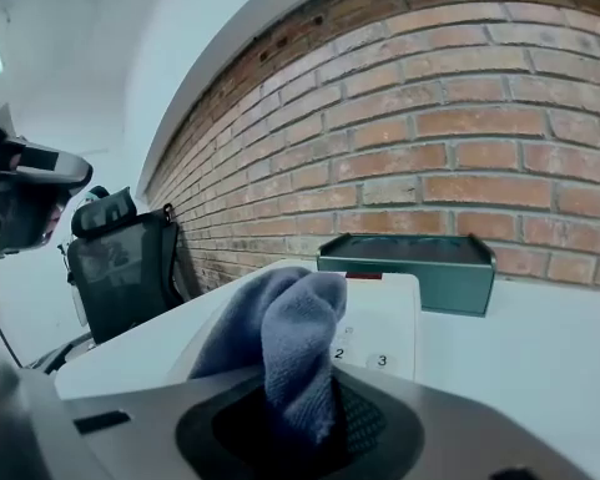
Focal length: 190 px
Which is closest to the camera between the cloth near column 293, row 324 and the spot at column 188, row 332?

The cloth near column 293, row 324.

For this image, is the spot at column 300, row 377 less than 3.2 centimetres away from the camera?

Nope.

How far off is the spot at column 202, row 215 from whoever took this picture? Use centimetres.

Roughly 93.1 centimetres.

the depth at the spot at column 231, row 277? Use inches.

Roughly 34.7 inches.

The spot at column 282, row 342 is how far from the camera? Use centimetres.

Roughly 7.2 centimetres.

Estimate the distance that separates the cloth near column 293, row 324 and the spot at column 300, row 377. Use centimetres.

Roughly 2.3 centimetres.

